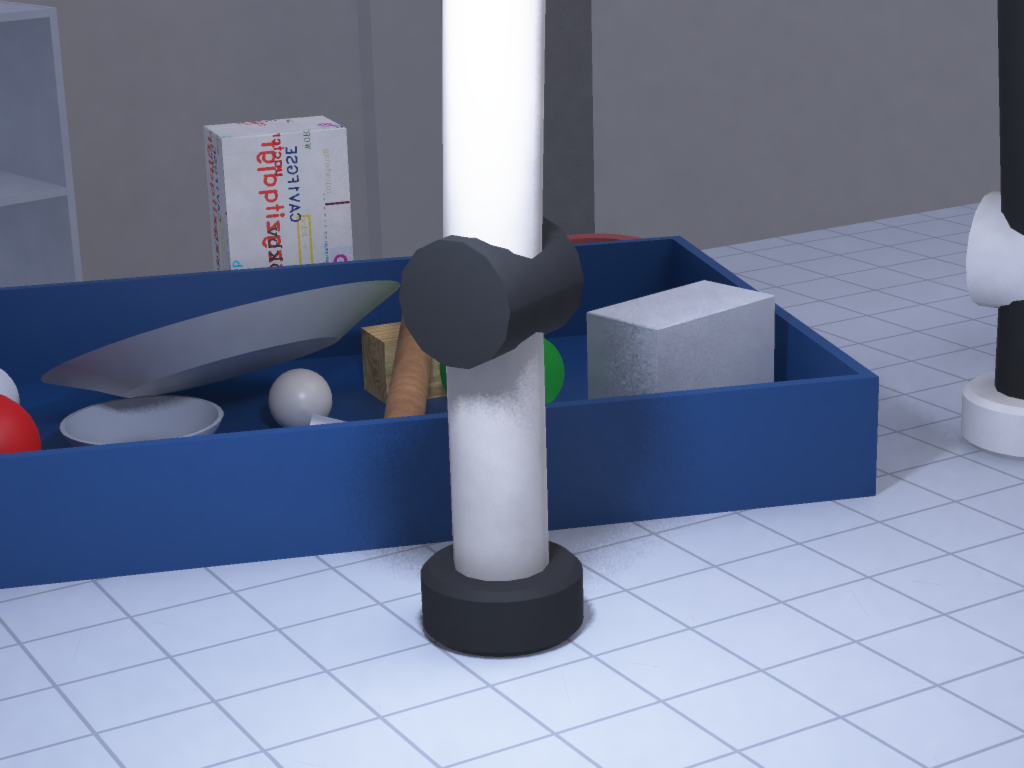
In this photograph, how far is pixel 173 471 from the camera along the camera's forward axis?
104.6 cm

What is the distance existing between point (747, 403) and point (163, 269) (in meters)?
3.18

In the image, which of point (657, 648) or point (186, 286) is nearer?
point (657, 648)

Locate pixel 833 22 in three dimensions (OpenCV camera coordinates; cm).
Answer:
(66.2, -74.4, 390.8)

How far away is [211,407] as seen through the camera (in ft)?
4.13

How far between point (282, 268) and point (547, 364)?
0.31m

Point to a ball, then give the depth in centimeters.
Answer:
[299, 398], 125.8 centimeters

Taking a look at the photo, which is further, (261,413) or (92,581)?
(261,413)

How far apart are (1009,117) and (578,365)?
0.40 meters

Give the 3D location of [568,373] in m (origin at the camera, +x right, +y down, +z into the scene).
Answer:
(0.041, -0.008, 1.395)

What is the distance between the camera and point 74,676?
93.6 centimetres

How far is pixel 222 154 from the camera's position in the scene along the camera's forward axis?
1.41 meters

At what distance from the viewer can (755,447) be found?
1.12 meters

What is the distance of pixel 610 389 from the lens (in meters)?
1.18

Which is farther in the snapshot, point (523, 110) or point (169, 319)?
point (169, 319)

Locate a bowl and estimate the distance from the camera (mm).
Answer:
[141,420], 1276 mm

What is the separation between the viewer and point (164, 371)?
1.20 metres

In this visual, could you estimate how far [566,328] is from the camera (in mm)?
1489

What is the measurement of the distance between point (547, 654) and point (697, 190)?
3.15 meters
